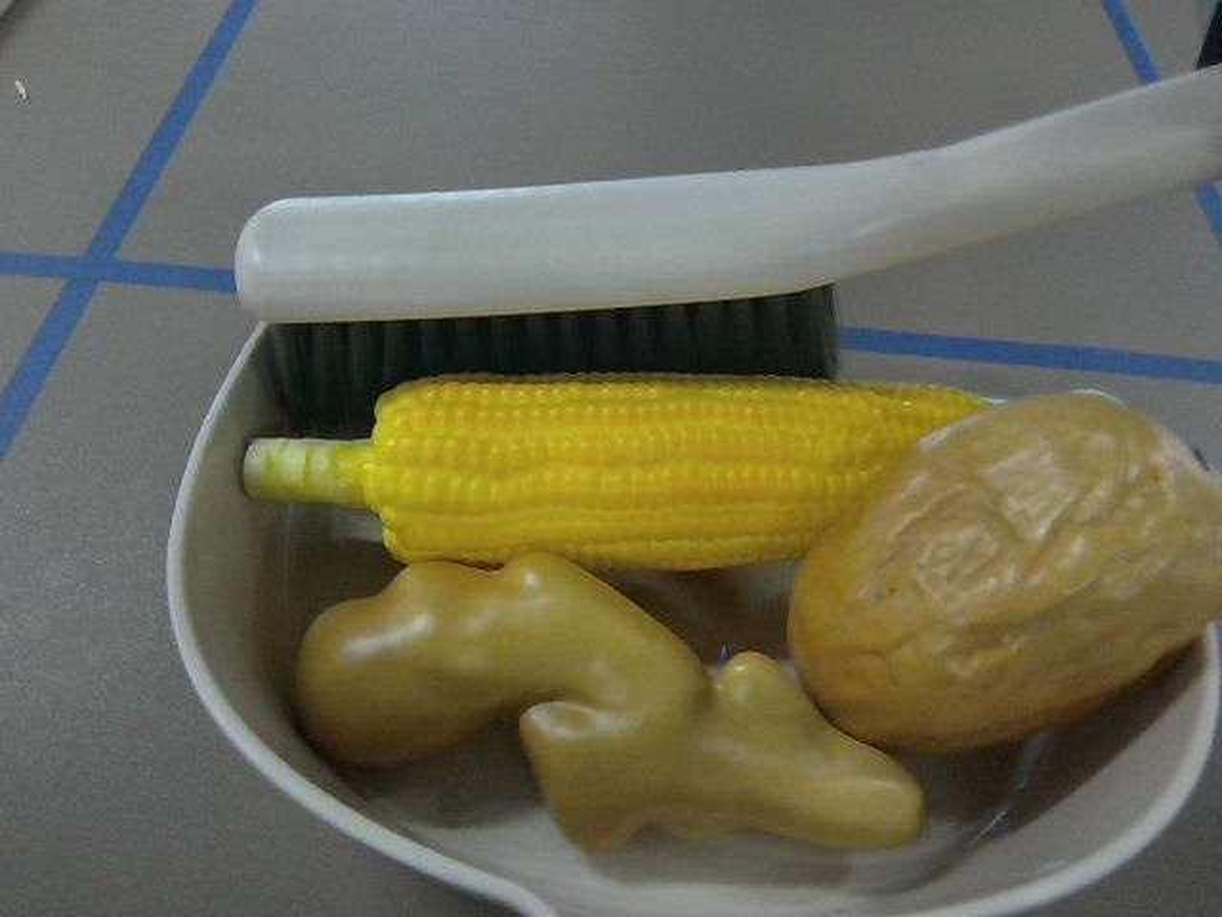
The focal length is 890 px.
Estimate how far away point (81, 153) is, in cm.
32.0
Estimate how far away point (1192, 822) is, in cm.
20.8
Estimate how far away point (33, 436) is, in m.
0.251
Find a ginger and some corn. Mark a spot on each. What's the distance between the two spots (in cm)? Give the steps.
Ginger: pixel (638, 740), depth ≈ 17.6 cm
Corn: pixel (663, 472), depth ≈ 19.4 cm
Offset across the image ≈ 5.3 cm
Depth offset = 19.4 − 17.6 = 1.8 cm
Distance = √(offset across the image² + depth offset²) = √(5.3² + 1.8²) = 5.6 cm
